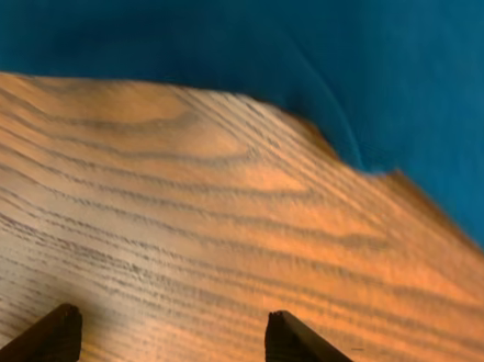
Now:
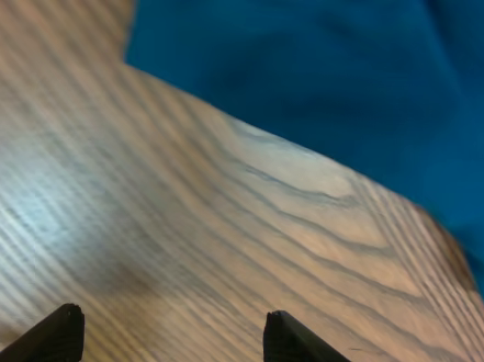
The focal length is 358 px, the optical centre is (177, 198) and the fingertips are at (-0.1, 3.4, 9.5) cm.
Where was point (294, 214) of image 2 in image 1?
[140, 151]
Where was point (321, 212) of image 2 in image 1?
[165, 139]
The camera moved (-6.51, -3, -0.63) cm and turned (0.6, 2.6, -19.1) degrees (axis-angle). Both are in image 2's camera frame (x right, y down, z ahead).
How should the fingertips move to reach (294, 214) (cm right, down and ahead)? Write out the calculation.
Same point in image 1: (140, 151)
Lens distortion: small
With the camera's turn undone = (140, 151) rotated by (-0.6, -2.6, 19.1) degrees = (141, 142)
Parallax in x = 141 - 294 = -153 px
Pixels from centre = 141 - 177 = -36 px
Depth = (focal length * move right - pixels from centre * move ahead) / parallax = (358 * (-6.51) - (-36) * (-0.63)) / (-153) = (-2330.58 - 22.68) / (-153) = -2353.26 / (-153) = 15.4 cm
Right of the camera = (x - centre x) * depth / focal length = (294 - 177) * 15.4 / 358 = 5.0 cm
Down from the camera = (y - centre y) * depth / focal length = (214 - 198) * 15.4 / 358 = 0.7 cm
From the fingertips = (right, down, depth) - fingertips = (5.0, 0.7, 15.4) - (-0.1, 3.4, 9.5) = (5.1, -2.7, 5.9) cm
Between the fingers? no
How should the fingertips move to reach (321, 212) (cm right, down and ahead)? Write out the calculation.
Same point in image 1: (165, 139)
Lens distortion: small
With the camera's turn undone = (165, 139) rotated by (-0.6, -2.6, 19.1) degrees = (168, 139)
Parallax in x = 168 - 321 = -153 px
Pixels from centre = 168 - 177 = -9 px
Depth = (focal length * move right - pixels from centre * move ahead) / parallax = (358 * (-6.51) - (-9) * (-0.63)) / (-153) = (-2330.58 - 5.67) / (-153) = -2336.25 / (-153) = 15.3 cm
Right of the camera = (x - centre x) * depth / focal length = (321 - 177) * 15.3 / 358 = 6.2 cm
Down from the camera = (y - centre y) * depth / focal length = (212 - 198) * 15.3 / 358 = 0.6 cm
From the fingertips = (right, down, depth) - fingertips = (6.2, 0.6, 15.3) - (-0.1, 3.4, 9.5) = (6.3, -2.8, 5.8) cm
Between the fingers? no
